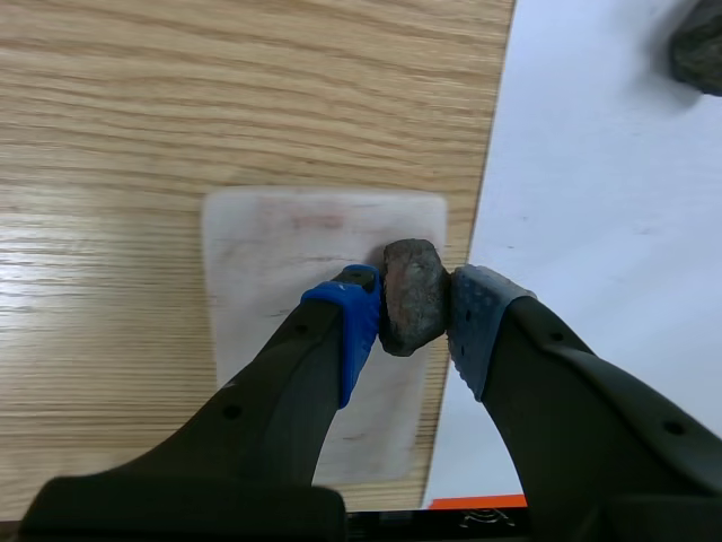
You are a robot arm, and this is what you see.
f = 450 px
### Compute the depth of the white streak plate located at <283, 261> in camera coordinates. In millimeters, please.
Approximately 118 millimeters.

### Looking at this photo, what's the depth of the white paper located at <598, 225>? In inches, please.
Approximately 5.2 inches.

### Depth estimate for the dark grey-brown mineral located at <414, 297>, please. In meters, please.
Maybe 0.132 meters.

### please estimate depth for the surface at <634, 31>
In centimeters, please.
Somewhere near 10.9 centimeters.

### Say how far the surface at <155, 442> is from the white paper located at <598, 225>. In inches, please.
roughly 6.3 inches

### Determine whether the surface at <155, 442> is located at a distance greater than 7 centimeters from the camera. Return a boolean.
true

